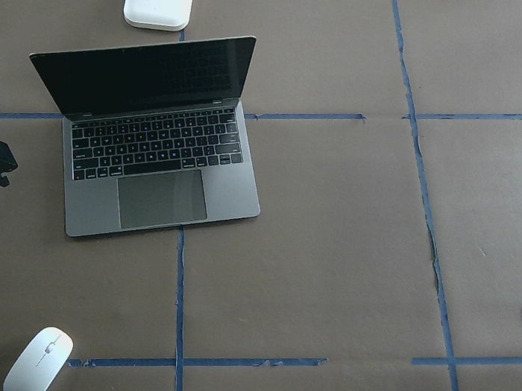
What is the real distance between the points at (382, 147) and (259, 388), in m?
0.441
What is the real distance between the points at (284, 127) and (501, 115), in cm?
37.7
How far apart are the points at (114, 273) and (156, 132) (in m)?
0.242
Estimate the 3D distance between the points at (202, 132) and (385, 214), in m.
0.326
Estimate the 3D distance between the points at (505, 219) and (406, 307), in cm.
22.6
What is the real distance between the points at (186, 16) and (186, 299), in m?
0.514
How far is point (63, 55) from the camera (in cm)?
89.6
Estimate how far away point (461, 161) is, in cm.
86.9
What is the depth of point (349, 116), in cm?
89.9
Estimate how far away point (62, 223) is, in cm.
82.8
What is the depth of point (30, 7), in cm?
97.7
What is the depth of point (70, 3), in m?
0.981
